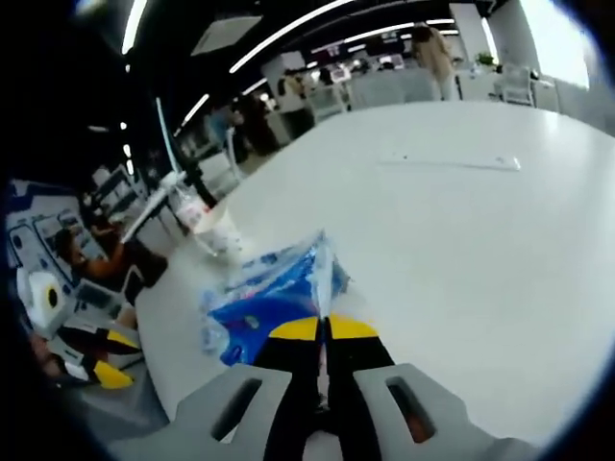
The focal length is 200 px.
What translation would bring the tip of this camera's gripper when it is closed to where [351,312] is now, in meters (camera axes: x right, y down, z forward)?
(0.023, 0.029, 0.056)

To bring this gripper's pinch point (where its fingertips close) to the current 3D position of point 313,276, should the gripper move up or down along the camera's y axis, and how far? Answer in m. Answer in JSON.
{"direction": "up", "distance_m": 0.022}

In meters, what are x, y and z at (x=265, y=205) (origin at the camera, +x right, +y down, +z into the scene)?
(-0.111, -0.046, 0.439)

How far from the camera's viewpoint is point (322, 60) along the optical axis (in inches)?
105.22

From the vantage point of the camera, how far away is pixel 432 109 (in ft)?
1.87

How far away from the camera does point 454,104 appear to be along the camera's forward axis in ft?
1.82

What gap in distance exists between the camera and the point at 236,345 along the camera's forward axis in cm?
15.3

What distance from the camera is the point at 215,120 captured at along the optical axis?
145.11 inches

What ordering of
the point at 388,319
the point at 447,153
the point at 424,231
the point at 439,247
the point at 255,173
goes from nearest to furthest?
1. the point at 388,319
2. the point at 439,247
3. the point at 424,231
4. the point at 447,153
5. the point at 255,173

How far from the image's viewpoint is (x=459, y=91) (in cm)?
180.4

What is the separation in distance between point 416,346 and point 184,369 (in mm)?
286

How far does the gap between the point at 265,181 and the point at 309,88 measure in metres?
3.11

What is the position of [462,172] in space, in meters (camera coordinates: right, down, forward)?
(0.242, -0.088, 0.266)

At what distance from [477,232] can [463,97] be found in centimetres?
301.7

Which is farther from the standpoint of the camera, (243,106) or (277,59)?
(243,106)

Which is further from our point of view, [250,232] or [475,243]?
[250,232]

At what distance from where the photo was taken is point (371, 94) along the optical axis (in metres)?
0.85

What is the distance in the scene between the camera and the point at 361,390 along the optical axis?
0.05 metres

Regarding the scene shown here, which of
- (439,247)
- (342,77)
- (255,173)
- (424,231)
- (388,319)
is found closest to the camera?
(388,319)

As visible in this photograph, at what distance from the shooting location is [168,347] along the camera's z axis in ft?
0.72

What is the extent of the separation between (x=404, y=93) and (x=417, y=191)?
0.80 metres

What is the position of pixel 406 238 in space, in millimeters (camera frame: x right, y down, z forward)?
(107, 15, 224)

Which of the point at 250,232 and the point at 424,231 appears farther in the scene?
the point at 250,232

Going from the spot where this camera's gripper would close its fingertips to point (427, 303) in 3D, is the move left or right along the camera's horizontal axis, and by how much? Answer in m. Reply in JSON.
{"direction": "right", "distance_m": 0.090}

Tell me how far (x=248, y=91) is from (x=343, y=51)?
2.11 meters

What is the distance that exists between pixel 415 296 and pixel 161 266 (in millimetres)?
557

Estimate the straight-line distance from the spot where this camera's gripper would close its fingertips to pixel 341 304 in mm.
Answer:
73
